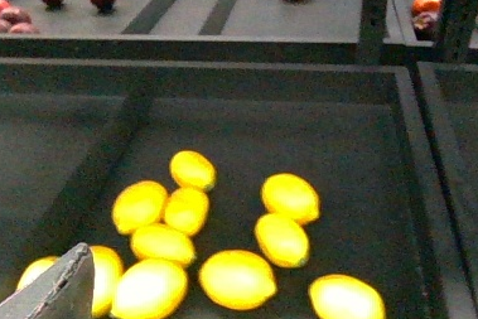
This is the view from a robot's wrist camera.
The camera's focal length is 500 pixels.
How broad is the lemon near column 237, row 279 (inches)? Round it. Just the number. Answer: 3
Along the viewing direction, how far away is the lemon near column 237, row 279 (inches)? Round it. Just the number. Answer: 22
